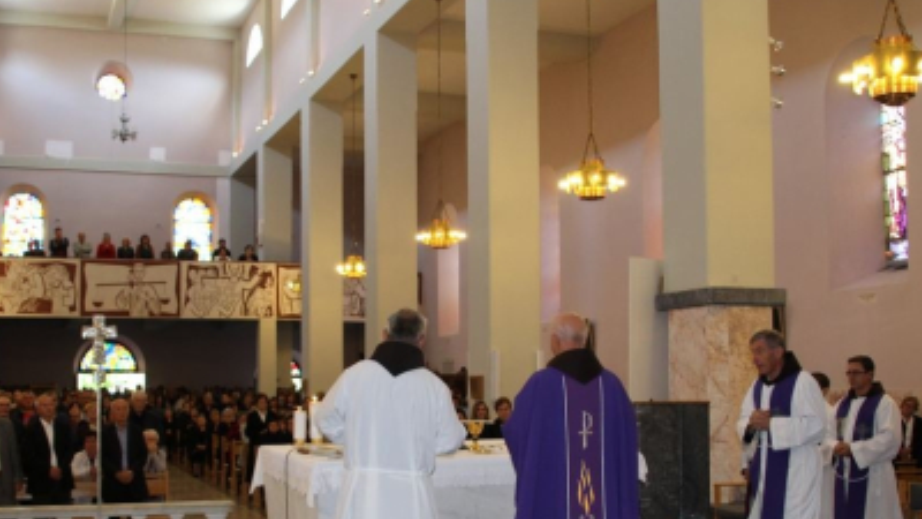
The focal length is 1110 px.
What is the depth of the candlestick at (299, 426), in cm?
712.1
